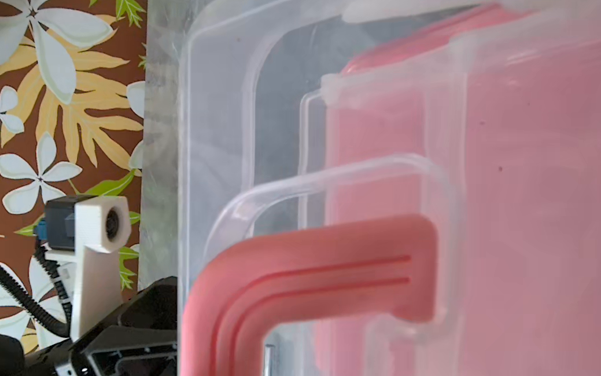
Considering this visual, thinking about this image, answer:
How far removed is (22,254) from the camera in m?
0.628

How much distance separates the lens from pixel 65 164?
0.667 m

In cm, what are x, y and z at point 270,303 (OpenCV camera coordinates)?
(-0.7, 2.3, 8.1)

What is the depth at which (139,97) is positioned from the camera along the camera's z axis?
29.53 inches

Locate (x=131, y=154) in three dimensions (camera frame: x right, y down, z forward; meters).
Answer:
(-0.347, -0.064, 0.748)

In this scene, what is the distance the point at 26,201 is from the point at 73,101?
198mm

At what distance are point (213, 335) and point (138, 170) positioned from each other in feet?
2.481

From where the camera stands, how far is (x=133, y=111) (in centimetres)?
74.5

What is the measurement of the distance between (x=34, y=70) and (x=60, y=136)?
0.115 metres

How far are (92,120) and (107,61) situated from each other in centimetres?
11.0

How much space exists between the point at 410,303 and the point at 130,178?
761mm

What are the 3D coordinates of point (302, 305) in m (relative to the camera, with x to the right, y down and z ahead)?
(0.000, 0.023, 0.083)

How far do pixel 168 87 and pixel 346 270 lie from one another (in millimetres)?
581

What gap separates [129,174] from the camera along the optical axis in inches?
29.49

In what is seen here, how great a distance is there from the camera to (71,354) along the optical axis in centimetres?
19.2

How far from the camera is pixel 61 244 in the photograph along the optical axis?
0.701 feet

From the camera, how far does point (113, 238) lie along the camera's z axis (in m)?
0.227

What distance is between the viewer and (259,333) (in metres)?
0.081
